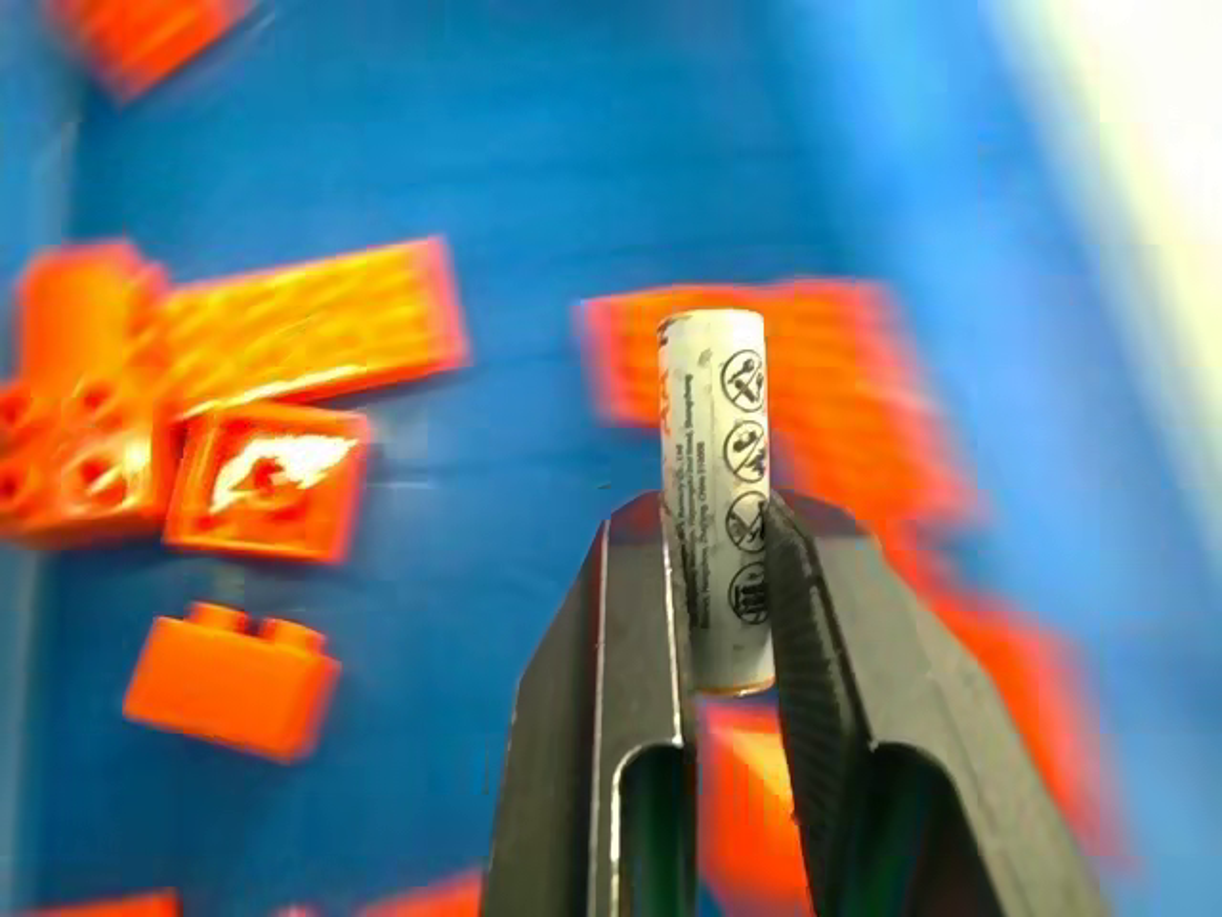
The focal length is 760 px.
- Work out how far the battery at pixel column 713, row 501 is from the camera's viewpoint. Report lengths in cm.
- 9.3 cm
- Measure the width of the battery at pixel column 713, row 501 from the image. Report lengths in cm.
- 1.3 cm
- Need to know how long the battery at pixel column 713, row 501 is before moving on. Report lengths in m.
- 0.048 m
